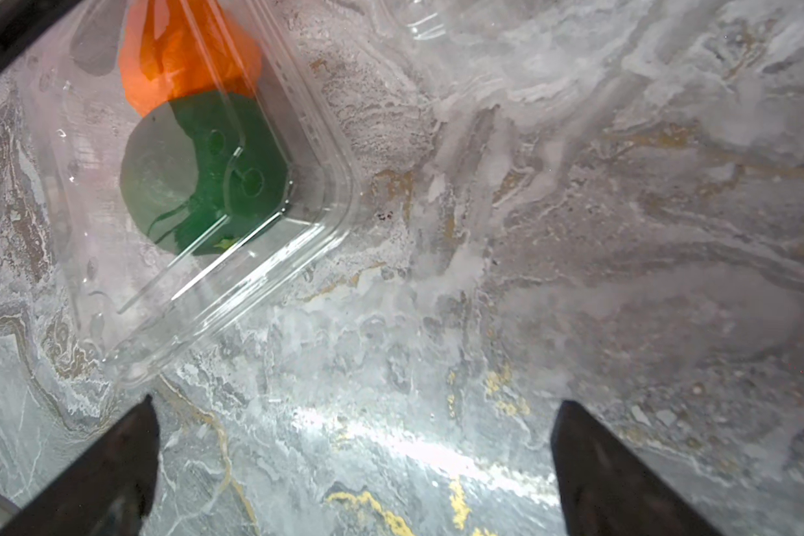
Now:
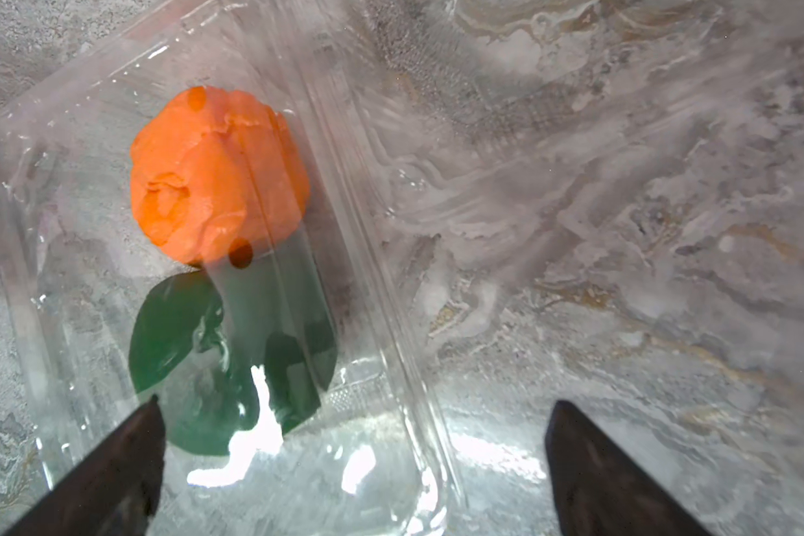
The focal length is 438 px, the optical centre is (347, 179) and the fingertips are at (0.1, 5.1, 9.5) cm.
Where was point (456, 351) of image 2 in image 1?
[522, 217]
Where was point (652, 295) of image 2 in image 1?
[740, 121]
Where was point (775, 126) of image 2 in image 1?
out of view
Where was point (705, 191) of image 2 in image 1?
[790, 2]
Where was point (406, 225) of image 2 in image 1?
[463, 99]
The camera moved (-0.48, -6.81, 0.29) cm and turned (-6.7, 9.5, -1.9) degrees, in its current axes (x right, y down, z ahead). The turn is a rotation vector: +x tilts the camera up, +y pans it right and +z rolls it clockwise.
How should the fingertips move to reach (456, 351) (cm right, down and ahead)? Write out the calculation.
Same point in image 1: (522, 217)
Lens distortion: small
With the camera's turn undone = (522, 217) rotated by (6.7, -9.5, 1.9) degrees = (441, 169)
Disparity in y = 169 - 351 = -182 px
Pixels from centre = 169 - 179 = -10 px
Depth = (focal length · move down - pixels from centre · move ahead) / disparity = (438 · (-6.81) - (-10) · 0.29) / (-182) = (-2982.78 - (-2.9)) / (-182) = -2979.88 / (-182) = 16.4 cm
Right of the camera ≈ 4.1 cm
Down from the camera ≈ 6.0 cm
From the fingertips = (right, down, depth) - fingertips = (4.1, 6.0, 16.4) - (0.1, 5.1, 9.5) = (4.0, 0.9, 6.9) cm
Between the fingers? no
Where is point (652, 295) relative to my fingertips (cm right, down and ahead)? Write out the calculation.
Same point in image 1: (740, 121)
Lens distortion: small
With the camera's turn undone = (740, 121) rotated by (6.7, -9.5, 1.9) degrees = (633, 89)
Disparity in y = 89 - 295 = -206 px
Pixels from centre = 89 - 179 = -90 px
Depth = (focal length · move down - pixels from centre · move ahead) / disparity = (438 · (-6.81) - (-90) · 0.29) / (-206) = (-2982.78 - (-26.1)) / (-206) = -2956.68 / (-206) = 14.4 cm
Right of the camera ≈ 10.1 cm
Down from the camera ≈ 3.5 cm
From the fingertips = (right, down, depth) - fingertips = (10.1, 3.5, 14.4) - (0.1, 5.1, 9.5) = (10.0, -1.6, 4.9) cm
Between the fingers? no
